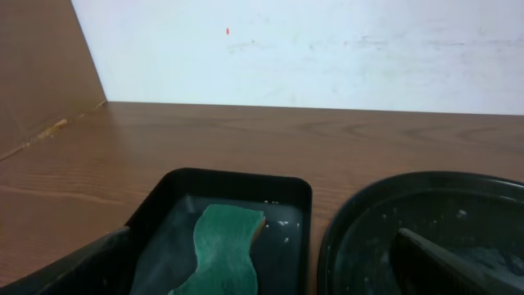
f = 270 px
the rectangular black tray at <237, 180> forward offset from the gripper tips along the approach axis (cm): 21.6
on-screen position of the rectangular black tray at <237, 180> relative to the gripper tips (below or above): above
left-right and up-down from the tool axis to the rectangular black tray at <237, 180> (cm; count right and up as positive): -3.3, -11.4
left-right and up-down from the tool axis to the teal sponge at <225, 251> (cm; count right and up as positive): -3.6, -12.6
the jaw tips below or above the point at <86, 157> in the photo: below
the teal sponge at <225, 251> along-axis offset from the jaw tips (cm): 11.2
